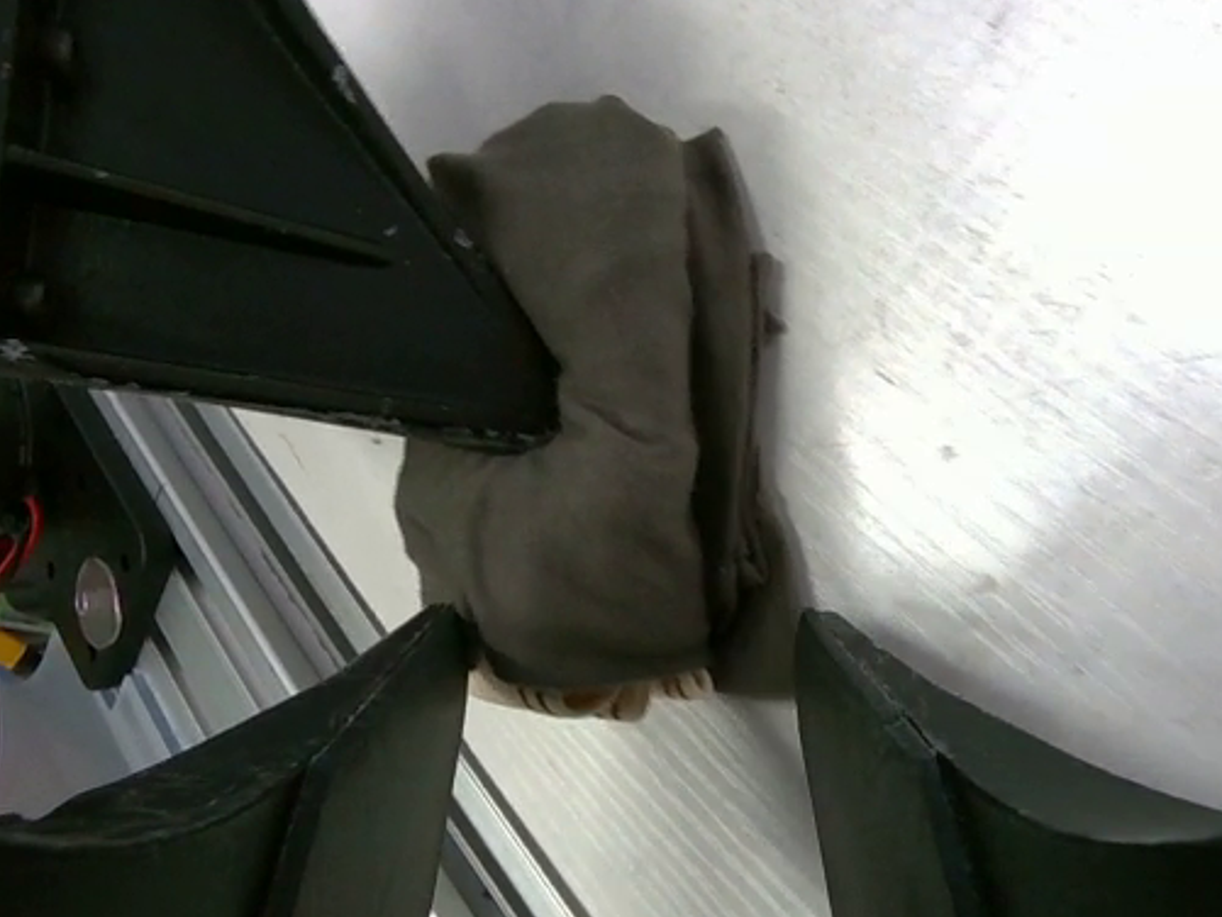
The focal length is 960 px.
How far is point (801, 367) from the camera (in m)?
0.161
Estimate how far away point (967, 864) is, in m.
0.074
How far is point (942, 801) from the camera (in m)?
0.080
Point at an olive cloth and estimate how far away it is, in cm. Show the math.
Pixel: (603, 554)
Endpoints: (570, 105), (596, 716)
Span in pixels = √((596 - 570)² + (716 - 105)²) = 612 px
True span ≈ 9.8 cm
Distance from the camera = focal length · true span / span in pixels = 960 · 9.8 / 612 = 15.4 cm
